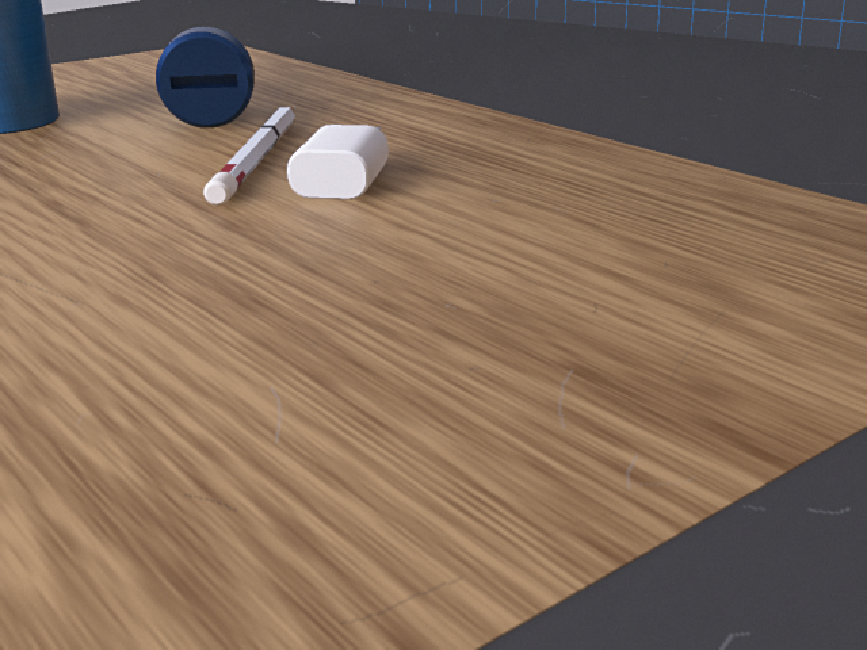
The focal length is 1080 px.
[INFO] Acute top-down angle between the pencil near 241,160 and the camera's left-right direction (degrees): 85
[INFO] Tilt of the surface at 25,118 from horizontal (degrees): 90
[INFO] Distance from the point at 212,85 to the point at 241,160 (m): 0.083
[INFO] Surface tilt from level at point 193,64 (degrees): 90
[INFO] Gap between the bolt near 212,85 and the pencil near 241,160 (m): 0.012
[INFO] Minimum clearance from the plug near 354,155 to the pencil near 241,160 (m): 0.017
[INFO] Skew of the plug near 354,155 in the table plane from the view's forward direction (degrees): 9
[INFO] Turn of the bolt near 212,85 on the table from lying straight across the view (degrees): 85
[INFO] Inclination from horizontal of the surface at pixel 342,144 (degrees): 1
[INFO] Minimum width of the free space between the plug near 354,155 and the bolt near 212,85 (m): 0.062
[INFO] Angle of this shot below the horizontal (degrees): 24
